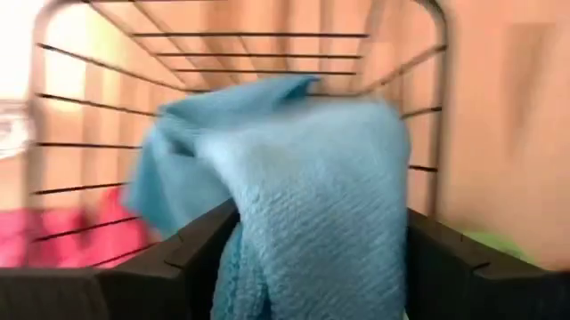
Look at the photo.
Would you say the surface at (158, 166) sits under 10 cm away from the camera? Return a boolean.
false
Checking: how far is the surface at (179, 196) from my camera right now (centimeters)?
18.8 cm
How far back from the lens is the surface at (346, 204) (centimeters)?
8.2 cm
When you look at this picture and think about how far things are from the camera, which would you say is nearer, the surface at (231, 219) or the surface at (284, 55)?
the surface at (231, 219)
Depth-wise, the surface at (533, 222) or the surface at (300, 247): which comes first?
the surface at (300, 247)
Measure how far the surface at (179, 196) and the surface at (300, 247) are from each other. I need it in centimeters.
13.4 cm
